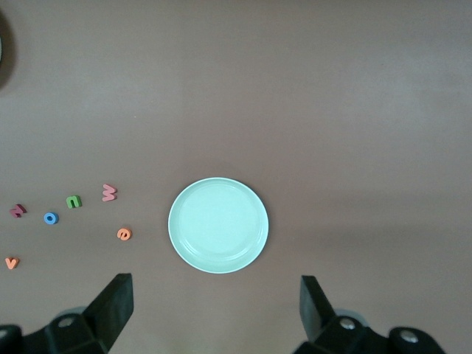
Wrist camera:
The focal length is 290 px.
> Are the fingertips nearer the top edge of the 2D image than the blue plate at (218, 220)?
No
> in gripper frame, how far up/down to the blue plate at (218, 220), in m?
Down by 0.075 metres
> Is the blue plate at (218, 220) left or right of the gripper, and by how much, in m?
Left by 0.024 metres
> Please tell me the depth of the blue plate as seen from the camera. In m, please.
Approximately 0.582 metres
